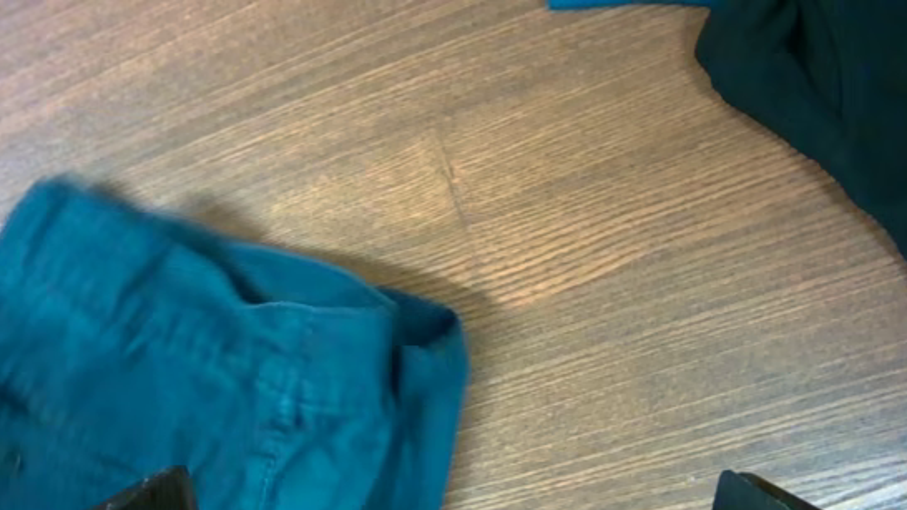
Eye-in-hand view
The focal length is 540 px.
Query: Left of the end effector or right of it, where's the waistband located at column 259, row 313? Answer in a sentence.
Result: To reach the waistband located at column 259, row 313, the hand has to go left.
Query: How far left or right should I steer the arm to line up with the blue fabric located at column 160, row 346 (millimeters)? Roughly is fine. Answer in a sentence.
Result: In the left-right direction, the blue fabric located at column 160, row 346 is displaced from the claw by 154mm to the left.
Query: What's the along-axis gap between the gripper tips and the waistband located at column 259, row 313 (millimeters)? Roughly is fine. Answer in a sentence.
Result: The remaining forward travel before the fingers are even with the waistband located at column 259, row 313 is 158mm.
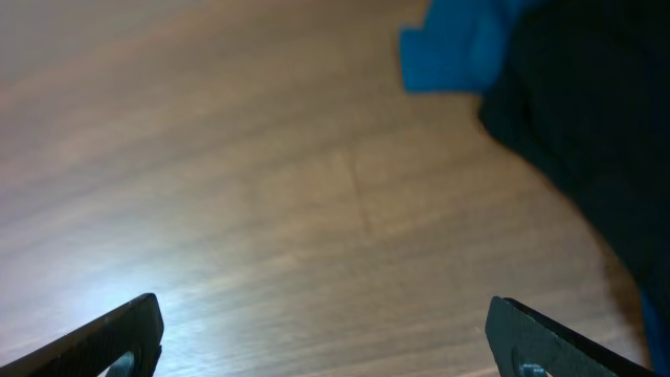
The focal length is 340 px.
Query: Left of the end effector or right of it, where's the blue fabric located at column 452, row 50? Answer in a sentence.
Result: To reach the blue fabric located at column 452, row 50, the hand has to go right.
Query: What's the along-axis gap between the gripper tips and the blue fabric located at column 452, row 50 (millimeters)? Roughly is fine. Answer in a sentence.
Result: The remaining forward travel before the fingers are even with the blue fabric located at column 452, row 50 is 304mm.
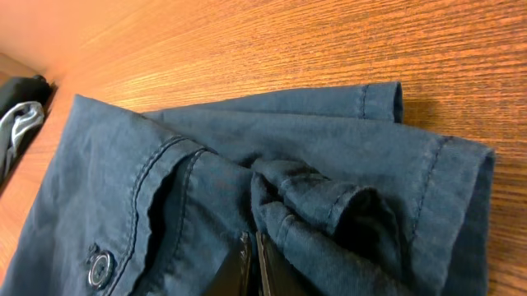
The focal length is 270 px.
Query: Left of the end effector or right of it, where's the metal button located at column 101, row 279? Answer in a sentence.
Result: To reach the metal button located at column 101, row 279, the hand has to go left.
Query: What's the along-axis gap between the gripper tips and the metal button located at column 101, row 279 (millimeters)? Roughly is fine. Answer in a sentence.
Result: The remaining forward travel before the fingers are even with the metal button located at column 101, row 279 is 18mm.
